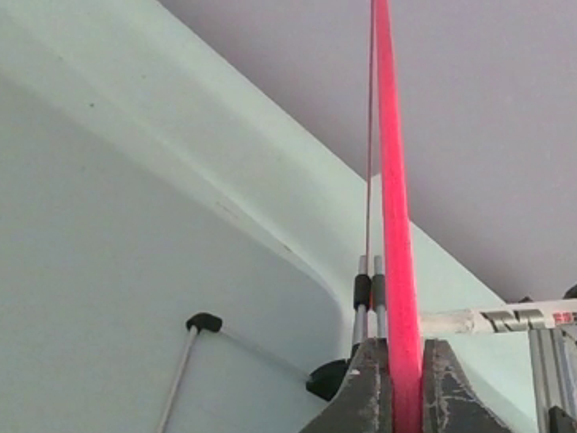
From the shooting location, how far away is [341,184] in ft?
2.580

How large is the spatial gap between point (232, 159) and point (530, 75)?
1.184 ft

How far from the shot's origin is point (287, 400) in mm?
481

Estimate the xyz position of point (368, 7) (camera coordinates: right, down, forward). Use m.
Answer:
(0.093, -0.236, 0.785)

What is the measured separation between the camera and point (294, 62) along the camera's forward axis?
2.736 ft

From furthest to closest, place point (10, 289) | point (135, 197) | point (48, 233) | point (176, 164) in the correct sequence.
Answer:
point (176, 164), point (135, 197), point (48, 233), point (10, 289)

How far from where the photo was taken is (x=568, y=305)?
0.242m

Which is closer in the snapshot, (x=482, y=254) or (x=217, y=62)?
(x=217, y=62)

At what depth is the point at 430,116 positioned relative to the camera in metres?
0.819

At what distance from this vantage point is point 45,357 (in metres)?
0.395

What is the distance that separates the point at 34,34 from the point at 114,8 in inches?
5.49

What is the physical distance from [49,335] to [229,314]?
5.33 inches

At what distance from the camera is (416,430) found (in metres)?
0.091

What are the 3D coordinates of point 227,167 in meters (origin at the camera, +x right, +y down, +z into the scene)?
(-0.052, -0.044, 0.654)

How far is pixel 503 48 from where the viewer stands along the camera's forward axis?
764mm

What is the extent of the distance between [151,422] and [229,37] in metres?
0.546

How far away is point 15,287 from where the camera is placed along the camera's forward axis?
0.416 metres

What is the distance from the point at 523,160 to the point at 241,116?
343 millimetres

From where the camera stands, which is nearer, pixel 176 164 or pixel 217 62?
pixel 176 164

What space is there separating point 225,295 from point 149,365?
103mm

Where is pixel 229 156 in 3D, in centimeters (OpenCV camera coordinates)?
(-5.2, -5.5, 66.9)

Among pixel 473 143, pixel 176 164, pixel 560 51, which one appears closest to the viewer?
pixel 176 164

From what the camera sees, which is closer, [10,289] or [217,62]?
[10,289]
